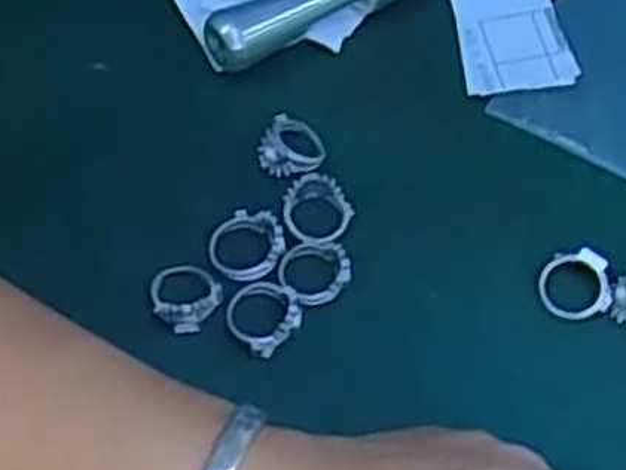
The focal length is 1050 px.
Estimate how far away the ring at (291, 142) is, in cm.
35.3
